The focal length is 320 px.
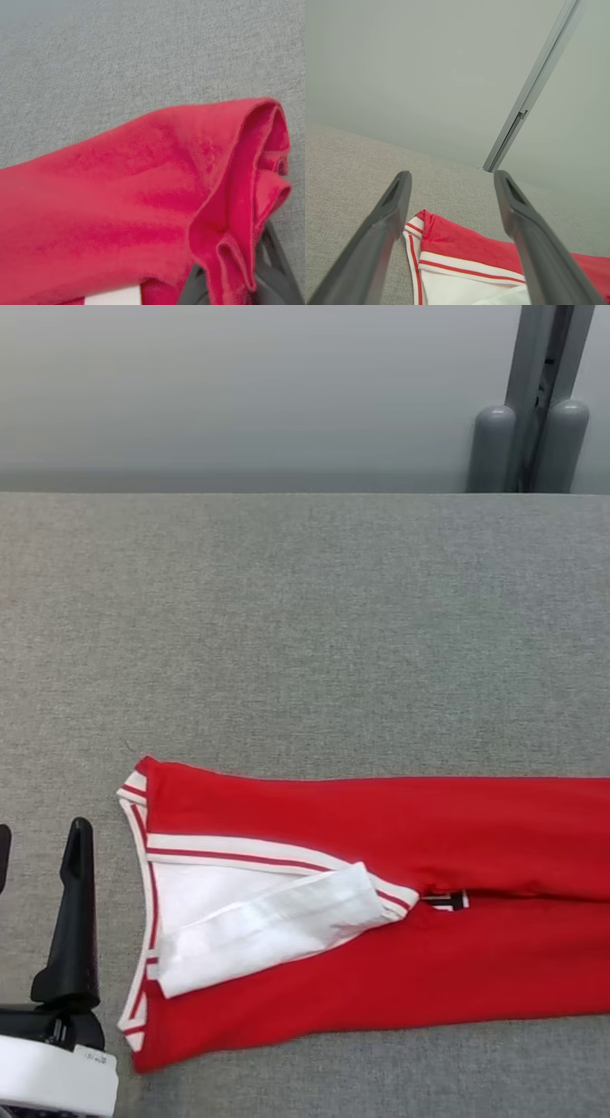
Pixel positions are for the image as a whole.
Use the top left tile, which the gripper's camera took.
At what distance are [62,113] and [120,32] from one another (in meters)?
0.080

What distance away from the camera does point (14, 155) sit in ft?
0.731

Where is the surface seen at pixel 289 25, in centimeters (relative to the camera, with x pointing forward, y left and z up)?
(19.2, -8.1, 7.7)

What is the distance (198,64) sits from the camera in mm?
201

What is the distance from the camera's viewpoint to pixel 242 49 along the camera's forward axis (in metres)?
0.194

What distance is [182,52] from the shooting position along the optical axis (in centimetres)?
21.5

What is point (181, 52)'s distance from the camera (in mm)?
216

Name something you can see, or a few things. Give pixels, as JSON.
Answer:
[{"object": "cloth", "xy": [45, 217]}]

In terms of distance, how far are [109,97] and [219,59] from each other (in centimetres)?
7.0

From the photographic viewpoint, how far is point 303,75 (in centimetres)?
16.2

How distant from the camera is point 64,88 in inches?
9.65

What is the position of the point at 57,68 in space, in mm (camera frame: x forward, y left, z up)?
(267, 66, 59)

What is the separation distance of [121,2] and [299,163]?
232 mm

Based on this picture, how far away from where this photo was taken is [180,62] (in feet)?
0.689
